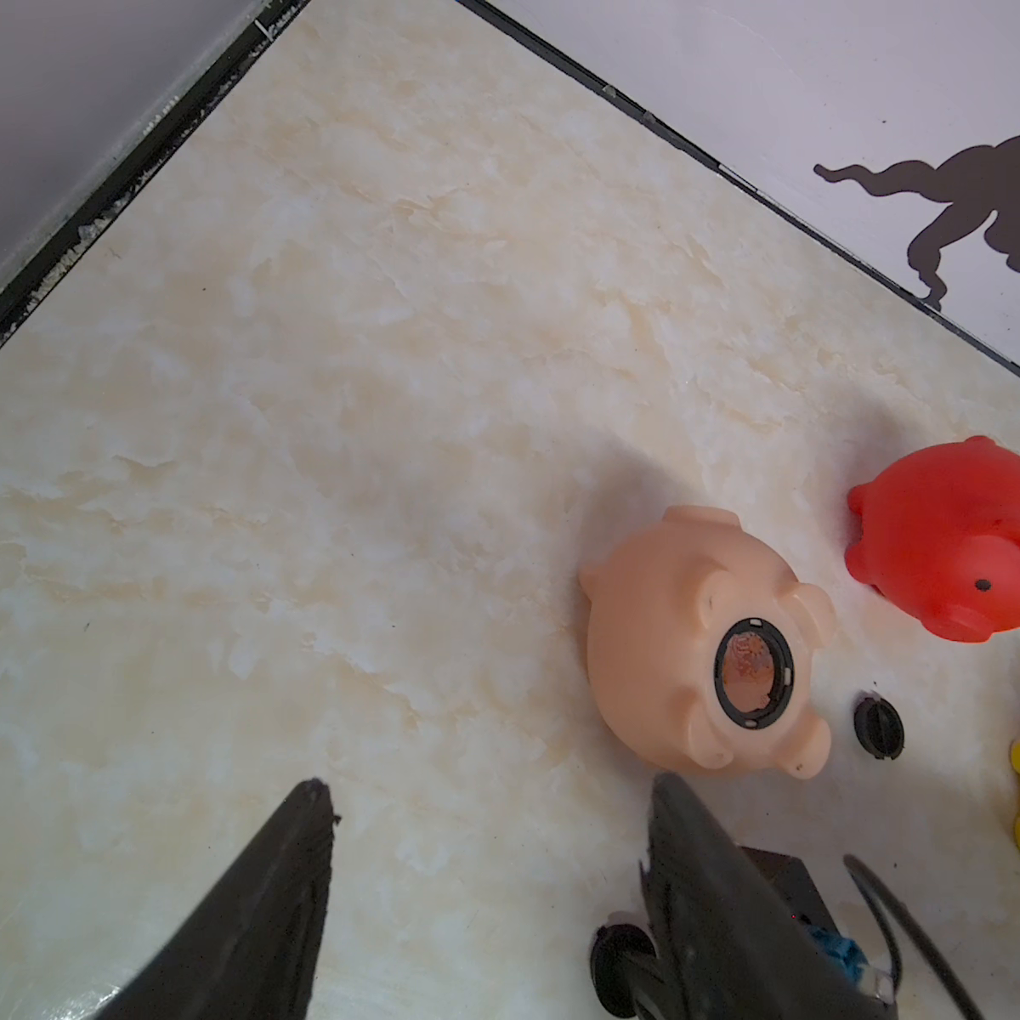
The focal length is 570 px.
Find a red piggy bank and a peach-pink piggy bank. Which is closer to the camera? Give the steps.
Red piggy bank: at (962, 550), depth ≈ 33.3 cm
Peach-pink piggy bank: at (707, 628), depth ≈ 23.8 cm
Depths: 23.8 < 33.3
Closer: peach-pink piggy bank
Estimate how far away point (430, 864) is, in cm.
27.1
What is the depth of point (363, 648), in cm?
29.0
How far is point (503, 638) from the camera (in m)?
0.314
